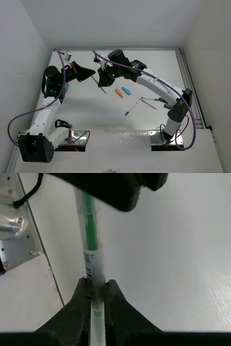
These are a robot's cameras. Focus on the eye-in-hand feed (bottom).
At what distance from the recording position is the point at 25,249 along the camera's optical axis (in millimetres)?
472

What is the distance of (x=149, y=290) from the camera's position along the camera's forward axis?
1.356ft

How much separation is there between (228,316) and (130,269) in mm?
154

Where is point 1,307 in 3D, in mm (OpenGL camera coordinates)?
(-213, -89, -492)

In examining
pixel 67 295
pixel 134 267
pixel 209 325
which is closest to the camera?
pixel 209 325

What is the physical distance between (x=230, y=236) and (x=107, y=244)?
18.2cm

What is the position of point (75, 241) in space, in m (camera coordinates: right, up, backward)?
(-0.068, 0.031, -0.451)

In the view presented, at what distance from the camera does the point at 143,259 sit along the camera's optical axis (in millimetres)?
416

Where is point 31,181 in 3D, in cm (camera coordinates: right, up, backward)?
(-15.4, 14.3, -47.4)

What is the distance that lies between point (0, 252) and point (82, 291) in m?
0.416

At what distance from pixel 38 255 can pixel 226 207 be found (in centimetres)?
31.3

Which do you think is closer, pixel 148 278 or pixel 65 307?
pixel 65 307

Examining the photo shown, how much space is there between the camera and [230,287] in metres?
0.379

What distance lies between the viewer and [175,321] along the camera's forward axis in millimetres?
402

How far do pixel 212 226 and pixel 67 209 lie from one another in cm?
23.4

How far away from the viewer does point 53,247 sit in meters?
0.463

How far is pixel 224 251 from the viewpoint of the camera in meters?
0.381

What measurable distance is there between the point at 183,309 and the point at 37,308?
24.7cm

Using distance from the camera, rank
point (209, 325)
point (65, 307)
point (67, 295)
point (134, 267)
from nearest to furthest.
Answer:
point (65, 307) < point (209, 325) < point (134, 267) < point (67, 295)

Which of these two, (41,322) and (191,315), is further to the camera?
(41,322)

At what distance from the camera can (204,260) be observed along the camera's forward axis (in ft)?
1.277

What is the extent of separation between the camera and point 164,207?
1.330 ft

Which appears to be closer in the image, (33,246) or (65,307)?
(65,307)
